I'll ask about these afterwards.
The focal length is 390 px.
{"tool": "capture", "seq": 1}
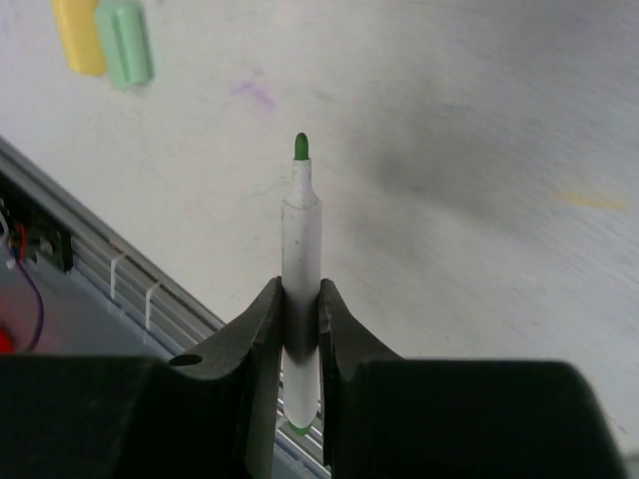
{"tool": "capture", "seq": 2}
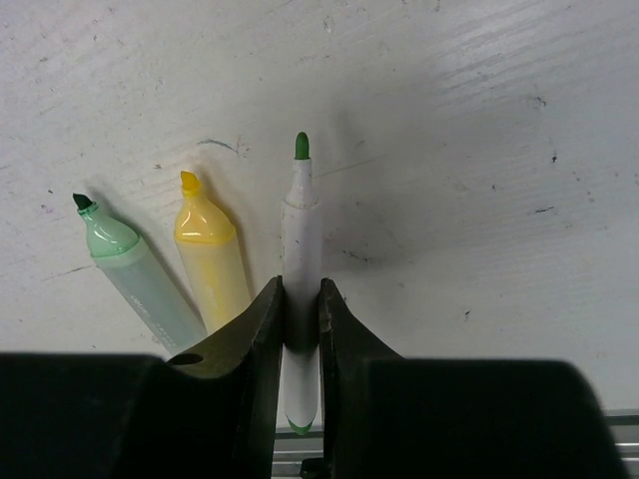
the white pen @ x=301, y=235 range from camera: 122 mm.
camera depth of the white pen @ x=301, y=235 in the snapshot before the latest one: 127 mm.
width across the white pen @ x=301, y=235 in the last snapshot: 12 mm.
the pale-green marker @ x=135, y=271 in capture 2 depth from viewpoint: 160 mm.
